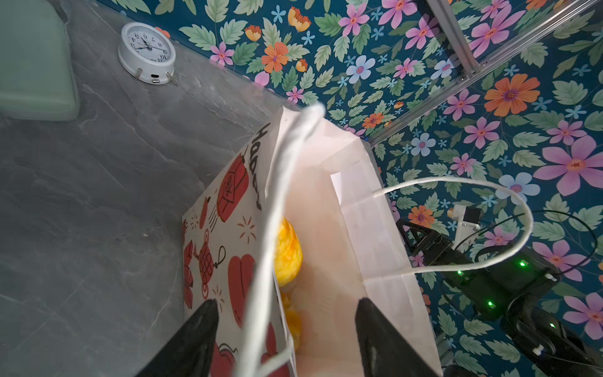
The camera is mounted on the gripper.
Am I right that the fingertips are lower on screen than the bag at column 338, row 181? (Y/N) Y
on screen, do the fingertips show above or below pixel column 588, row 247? below
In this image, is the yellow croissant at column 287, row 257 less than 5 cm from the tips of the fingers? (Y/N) N
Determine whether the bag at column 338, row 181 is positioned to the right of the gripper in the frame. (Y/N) Y
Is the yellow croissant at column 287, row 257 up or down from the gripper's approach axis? down
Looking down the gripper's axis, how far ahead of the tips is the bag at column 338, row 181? 6.0 in
